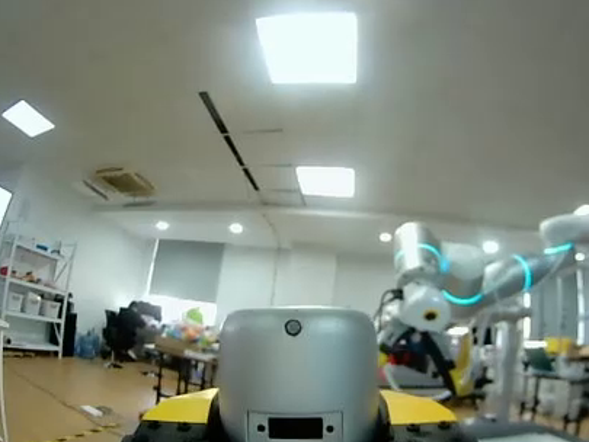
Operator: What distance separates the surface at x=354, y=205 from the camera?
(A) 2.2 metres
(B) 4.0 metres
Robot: B
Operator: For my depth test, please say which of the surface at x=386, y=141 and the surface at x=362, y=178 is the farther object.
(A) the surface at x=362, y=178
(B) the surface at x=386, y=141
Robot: A
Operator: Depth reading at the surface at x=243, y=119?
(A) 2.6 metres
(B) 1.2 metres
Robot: A
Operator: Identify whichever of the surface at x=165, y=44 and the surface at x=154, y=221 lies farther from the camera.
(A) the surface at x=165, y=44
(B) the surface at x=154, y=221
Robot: B
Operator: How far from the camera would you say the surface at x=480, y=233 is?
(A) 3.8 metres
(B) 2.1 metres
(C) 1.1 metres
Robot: A
